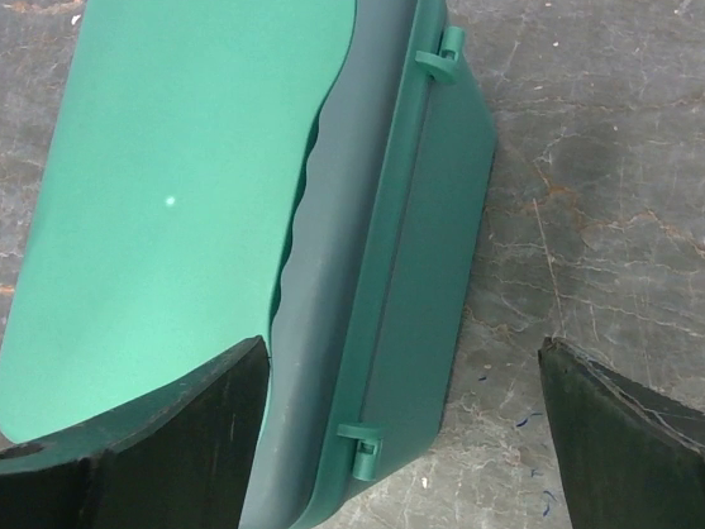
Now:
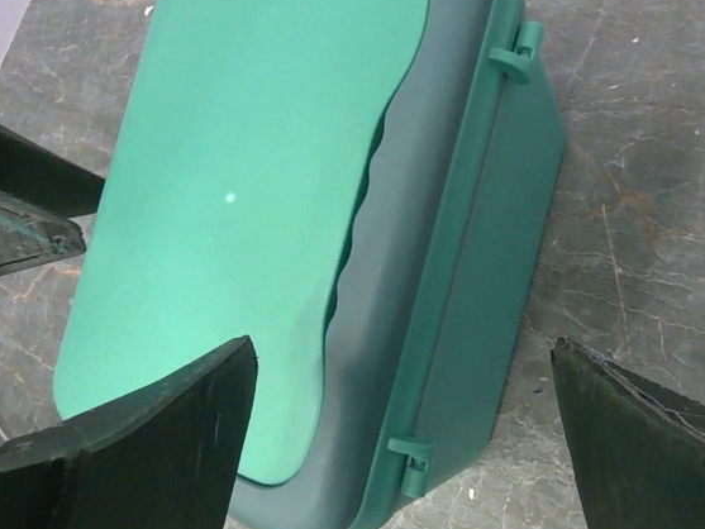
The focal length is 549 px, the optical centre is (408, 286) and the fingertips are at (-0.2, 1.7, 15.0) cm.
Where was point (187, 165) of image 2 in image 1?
[125, 171]
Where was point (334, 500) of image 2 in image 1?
[287, 489]
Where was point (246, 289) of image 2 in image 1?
[192, 288]
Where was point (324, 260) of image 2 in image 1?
[267, 256]
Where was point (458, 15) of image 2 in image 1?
[385, 20]
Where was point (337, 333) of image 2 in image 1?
[281, 327]
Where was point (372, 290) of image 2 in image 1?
[314, 282]
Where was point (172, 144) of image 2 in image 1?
[109, 152]
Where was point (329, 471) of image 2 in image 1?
[281, 460]
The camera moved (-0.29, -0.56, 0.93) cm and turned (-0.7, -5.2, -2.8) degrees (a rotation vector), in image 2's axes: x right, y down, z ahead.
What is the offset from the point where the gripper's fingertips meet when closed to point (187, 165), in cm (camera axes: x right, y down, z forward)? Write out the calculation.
In image 1: (125, 171)
Lens distortion: small
With the camera's turn undone = (125, 171) rotated by (0.7, 5.2, 2.8) degrees = (191, 157)
Parallax in y = 157 − 165 = -8 px, too small to triangulate
Estimated depth ≈ 20.5 cm
Right of the camera = (x − centre x) × depth ÷ focal length = (187 − 408) × 20.5 ÷ 549 = -8.3 cm
Down from the camera = (y − centre y) × depth ÷ focal length = (165 − 286) × 20.5 ÷ 549 = -4.5 cm
From the fingertips = (right, down, depth) − fingertips = (-8.3, -4.5, 20.5) − (-0.2, 1.7, 15.0) = (-8.1, -6.2, 5.5) cm
Between the fingers? no
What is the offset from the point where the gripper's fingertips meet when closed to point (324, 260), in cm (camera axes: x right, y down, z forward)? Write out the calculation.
In image 1: (267, 256)
Lens distortion: small
With the camera's turn undone = (267, 256) rotated by (0.7, 5.2, 2.8) degrees = (321, 244)
Parallax in y = 244 − 260 = -16 px
Pixels from centre = 244 − 286 = -42 px
Depth = (focal length × move down − pixels from centre × move ahead) ÷ parallax = (549 × (-0.56) − (-42) × 0.93) ÷ (-16) = (-307.44 − (-39.06)) ÷ (-16) = -268.38 ÷ (-16) = 16.8 cm
Right of the camera = (x − centre x) × depth ÷ focal length = (324 − 408) × 16.8 ÷ 549 = -2.6 cm
Down from the camera = (y − centre y) × depth ÷ focal length = (260 − 286) × 16.8 ÷ 549 = -0.8 cm
From the fingertips = (right, down, depth) − fingertips = (-2.6, -0.8, 16.8) − (-0.2, 1.7, 15.0) = (-2.4, -2.5, 1.8) cm
Between the fingers? no
